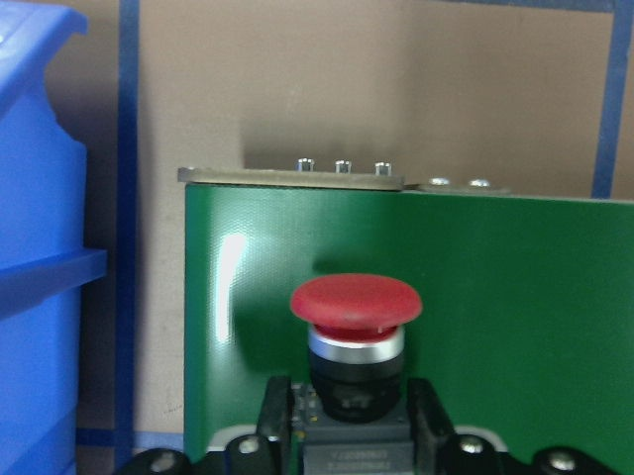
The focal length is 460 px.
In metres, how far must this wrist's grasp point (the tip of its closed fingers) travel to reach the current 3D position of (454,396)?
0.04

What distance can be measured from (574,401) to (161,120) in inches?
8.71

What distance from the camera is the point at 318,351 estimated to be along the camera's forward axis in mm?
138

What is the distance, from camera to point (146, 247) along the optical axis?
238mm

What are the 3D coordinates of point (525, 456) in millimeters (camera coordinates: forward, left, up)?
(178, -80, -85)

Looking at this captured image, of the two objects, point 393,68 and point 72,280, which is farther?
point 393,68

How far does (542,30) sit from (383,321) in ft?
0.59

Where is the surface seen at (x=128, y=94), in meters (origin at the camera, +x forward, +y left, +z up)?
(0.228, 0.095, 0.072)

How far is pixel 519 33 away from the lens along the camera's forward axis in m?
0.22

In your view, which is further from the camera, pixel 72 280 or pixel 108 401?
pixel 108 401

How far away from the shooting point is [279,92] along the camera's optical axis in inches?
8.96

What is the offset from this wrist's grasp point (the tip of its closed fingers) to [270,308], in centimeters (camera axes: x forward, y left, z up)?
(1.1, 3.1, 3.2)

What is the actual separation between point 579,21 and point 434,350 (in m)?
0.18

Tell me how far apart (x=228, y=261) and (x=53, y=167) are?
94 millimetres

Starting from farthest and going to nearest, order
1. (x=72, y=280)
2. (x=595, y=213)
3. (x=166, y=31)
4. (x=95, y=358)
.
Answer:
1. (x=95, y=358)
2. (x=166, y=31)
3. (x=72, y=280)
4. (x=595, y=213)

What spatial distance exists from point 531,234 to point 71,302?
207 mm

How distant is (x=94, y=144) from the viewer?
23.1 cm

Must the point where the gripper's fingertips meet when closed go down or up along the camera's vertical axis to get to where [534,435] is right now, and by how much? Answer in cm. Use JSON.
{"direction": "down", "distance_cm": 1.9}

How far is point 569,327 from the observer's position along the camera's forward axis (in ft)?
0.57

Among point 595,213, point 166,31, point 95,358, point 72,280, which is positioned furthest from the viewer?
point 95,358

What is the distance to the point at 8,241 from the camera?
16.8cm

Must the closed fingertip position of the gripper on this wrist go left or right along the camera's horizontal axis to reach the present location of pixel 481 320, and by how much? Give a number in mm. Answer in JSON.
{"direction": "right", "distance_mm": 48}

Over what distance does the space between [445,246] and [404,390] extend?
56 millimetres

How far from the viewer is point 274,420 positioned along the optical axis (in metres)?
0.13

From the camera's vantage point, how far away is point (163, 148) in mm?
232

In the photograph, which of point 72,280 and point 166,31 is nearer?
point 72,280

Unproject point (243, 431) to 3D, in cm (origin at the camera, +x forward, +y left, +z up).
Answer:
(16.9, 2.8, -7.1)
